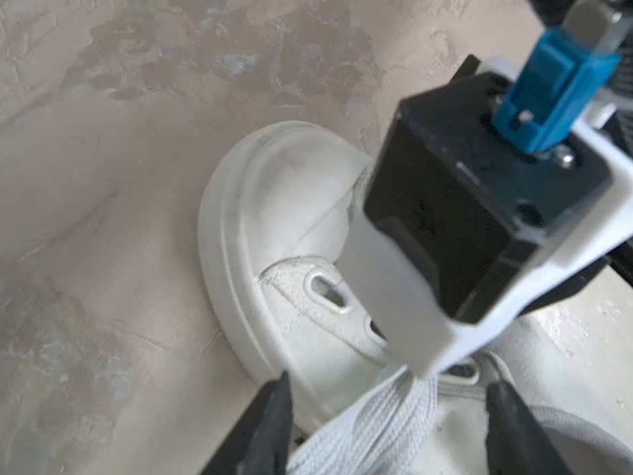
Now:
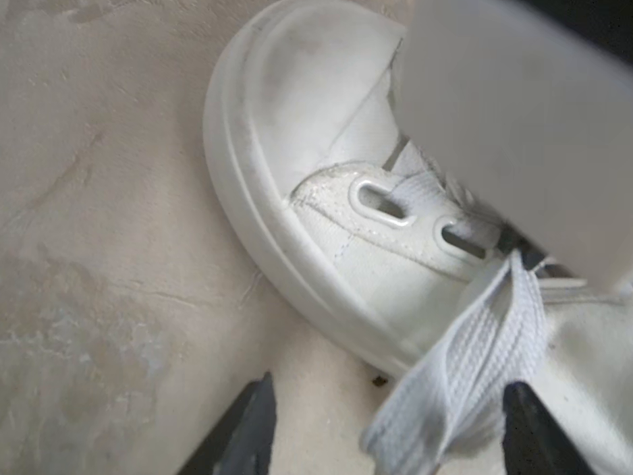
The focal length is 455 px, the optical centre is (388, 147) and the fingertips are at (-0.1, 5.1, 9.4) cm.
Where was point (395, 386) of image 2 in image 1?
[312, 430]
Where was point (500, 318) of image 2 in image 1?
[401, 399]
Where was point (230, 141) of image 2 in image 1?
[222, 224]
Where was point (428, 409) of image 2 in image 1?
[334, 459]
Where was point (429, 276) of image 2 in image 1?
[354, 356]
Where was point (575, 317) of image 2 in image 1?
[459, 408]
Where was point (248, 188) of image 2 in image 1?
[229, 263]
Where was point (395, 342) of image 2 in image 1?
[317, 404]
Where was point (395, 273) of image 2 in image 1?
[328, 349]
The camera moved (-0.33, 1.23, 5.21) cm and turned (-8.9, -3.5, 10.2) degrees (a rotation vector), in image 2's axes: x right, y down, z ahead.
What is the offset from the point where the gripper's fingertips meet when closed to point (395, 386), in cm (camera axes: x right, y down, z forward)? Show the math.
Match in image 1: (312, 430)
Lens distortion: small, but non-square pixels can throw off triangulation
Depth ≈ 10.6 cm
Right of the camera ≈ 0.2 cm
Down from the camera ≈ 5.2 cm
Offset = (right, down, depth) − fingertips = (0.2, 5.2, 10.6) − (-0.1, 5.1, 9.4) = (0.3, 0.1, 1.2) cm
Between the fingers? maybe
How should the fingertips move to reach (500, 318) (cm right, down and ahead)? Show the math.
Match in image 1: (401, 399)
Lens distortion: small, but non-square pixels can throw off triangulation
Depth ≈ 12.6 cm
Right of the camera ≈ 3.1 cm
Down from the camera ≈ 4.5 cm
Offset = (right, down, depth) − fingertips = (3.1, 4.5, 12.6) − (-0.1, 5.1, 9.4) = (3.2, -0.6, 3.2) cm
Between the fingers? no
